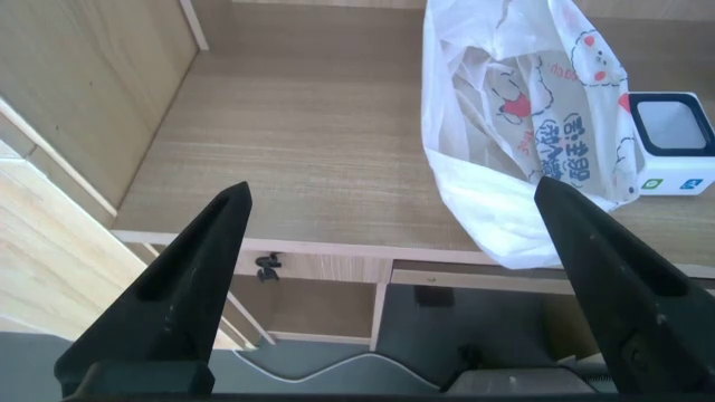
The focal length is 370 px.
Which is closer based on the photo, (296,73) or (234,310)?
(296,73)

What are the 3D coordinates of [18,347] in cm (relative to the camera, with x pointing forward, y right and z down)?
(107.1, -100.6, 41.6)

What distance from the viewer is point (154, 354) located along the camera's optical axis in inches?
2.75

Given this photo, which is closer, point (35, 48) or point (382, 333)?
point (35, 48)

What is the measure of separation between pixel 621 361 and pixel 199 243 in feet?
0.357

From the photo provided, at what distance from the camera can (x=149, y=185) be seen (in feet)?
1.432

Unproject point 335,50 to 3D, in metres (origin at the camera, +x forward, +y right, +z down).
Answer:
(0.590, -0.036, -0.254)

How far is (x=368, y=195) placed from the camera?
433 millimetres

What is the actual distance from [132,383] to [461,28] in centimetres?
55.4

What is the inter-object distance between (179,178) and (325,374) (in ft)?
2.419

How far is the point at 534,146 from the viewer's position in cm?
47.3

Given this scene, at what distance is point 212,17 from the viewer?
23.02 inches

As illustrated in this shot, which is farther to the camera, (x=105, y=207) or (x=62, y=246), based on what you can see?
(x=62, y=246)

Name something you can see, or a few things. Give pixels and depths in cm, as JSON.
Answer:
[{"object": "scanner", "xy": [670, 141], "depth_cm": 41.1}, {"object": "shopping bag", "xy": [514, 123], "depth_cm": 49.9}]

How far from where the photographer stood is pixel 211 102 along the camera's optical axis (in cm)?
51.7

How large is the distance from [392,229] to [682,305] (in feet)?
1.098

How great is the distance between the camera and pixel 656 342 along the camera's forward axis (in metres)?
0.074

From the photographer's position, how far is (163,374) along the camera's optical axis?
63 millimetres
